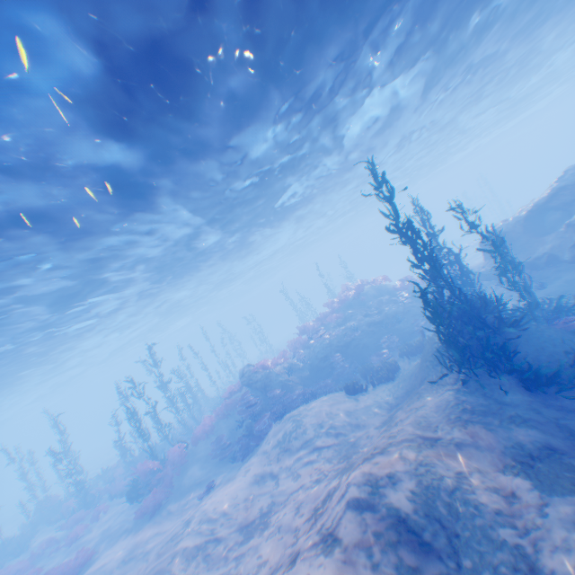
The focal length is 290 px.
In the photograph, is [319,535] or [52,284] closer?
[319,535]

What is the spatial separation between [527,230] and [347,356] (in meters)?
12.7

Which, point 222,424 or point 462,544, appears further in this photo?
point 222,424

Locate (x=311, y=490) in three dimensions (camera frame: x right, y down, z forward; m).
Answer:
(0.67, 5.67, 8.04)

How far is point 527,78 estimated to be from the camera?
26.3m

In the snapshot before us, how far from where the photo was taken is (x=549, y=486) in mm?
4434

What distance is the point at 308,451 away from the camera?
34.3 feet

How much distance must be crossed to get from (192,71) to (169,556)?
46.4ft

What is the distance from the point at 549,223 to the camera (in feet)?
52.7

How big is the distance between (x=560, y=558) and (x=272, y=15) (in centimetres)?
1168

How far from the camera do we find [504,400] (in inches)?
272

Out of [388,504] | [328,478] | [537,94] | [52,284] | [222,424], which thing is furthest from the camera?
[537,94]

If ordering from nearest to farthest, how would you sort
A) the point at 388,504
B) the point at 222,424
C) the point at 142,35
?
the point at 388,504 → the point at 142,35 → the point at 222,424

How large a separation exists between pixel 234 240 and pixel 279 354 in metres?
10.3

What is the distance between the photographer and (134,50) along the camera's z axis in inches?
255

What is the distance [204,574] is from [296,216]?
84.5 ft

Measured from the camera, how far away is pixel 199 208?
15.6m

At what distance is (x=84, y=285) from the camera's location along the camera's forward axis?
16.8 meters

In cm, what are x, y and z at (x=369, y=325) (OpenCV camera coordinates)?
(561, 261, 1962)

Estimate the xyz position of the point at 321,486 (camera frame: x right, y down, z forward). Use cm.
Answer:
(92, 546, 789)

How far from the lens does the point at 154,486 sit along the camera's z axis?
15.4 meters

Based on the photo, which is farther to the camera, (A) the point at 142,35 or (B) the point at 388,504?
(A) the point at 142,35

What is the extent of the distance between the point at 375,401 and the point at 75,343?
29756 mm
